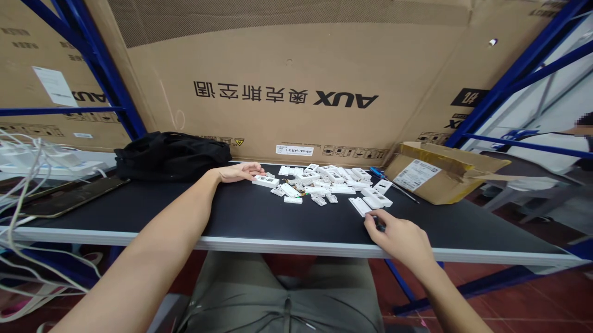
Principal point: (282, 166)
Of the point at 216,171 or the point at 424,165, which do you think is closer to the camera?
the point at 216,171

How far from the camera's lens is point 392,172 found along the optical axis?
0.537m

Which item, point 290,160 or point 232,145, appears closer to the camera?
point 232,145

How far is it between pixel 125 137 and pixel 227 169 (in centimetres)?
49.3

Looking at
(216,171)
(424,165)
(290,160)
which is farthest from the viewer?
(290,160)

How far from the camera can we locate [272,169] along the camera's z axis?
1.790ft

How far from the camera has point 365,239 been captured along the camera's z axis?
0.945 feet

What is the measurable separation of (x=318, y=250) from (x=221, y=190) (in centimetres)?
29.6

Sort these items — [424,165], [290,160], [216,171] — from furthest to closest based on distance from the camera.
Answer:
[290,160] > [424,165] > [216,171]

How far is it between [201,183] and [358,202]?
0.407 m

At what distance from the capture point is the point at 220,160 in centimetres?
44.0

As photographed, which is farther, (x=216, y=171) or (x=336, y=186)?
(x=336, y=186)

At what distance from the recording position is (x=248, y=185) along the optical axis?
1.440ft

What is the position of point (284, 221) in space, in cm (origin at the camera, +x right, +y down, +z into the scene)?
(0.4, 15.8, 31.7)

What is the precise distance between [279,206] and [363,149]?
0.436m

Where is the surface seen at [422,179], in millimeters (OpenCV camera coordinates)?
(422, 55, 449)

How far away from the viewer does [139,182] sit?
1.409 feet

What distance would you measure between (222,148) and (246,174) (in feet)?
0.470

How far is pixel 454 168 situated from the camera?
0.376 meters

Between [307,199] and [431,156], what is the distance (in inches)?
15.07

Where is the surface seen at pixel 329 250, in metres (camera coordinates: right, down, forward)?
(0.087, 0.209, 0.275)

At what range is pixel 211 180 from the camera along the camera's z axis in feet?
1.205

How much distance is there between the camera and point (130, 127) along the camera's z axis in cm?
49.8
